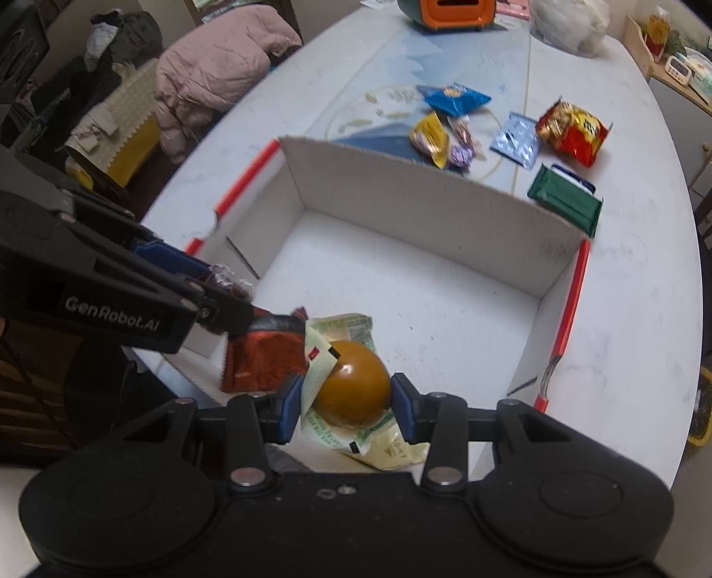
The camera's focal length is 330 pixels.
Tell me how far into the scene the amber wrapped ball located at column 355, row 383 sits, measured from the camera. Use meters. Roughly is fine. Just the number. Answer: 0.13
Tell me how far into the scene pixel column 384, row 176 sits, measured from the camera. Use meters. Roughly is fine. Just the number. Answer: 0.27
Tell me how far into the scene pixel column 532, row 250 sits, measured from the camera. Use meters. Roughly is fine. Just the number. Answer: 0.24
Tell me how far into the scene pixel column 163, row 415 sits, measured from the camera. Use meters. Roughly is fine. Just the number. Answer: 0.08
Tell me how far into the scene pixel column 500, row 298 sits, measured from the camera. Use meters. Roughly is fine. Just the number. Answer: 0.30
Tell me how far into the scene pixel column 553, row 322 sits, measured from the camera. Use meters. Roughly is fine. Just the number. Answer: 0.21
